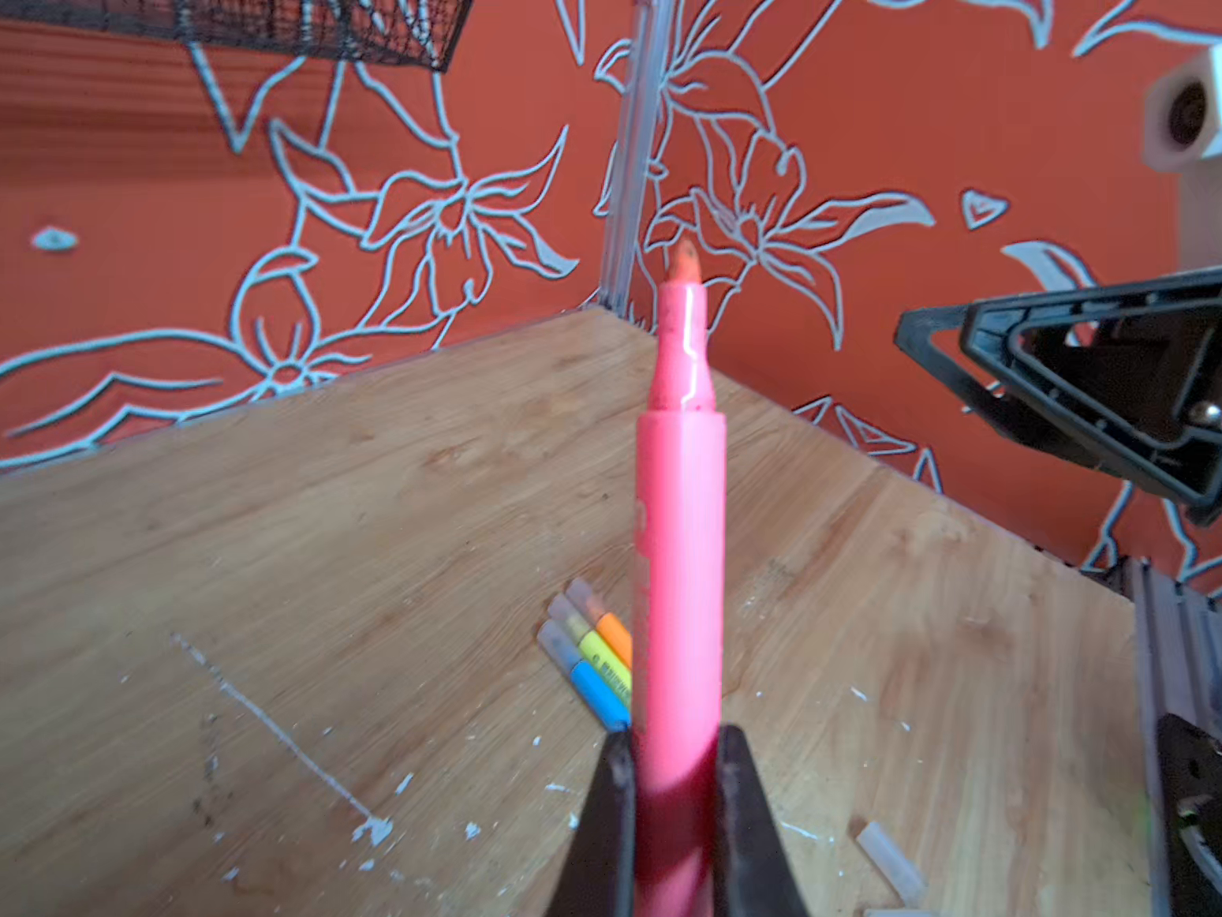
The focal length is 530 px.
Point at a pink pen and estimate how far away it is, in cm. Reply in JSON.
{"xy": [681, 428], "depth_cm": 8.5}
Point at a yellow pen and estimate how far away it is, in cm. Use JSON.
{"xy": [597, 653], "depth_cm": 34.2}
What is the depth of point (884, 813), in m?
0.31
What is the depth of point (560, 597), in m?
0.37
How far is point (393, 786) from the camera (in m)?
0.27
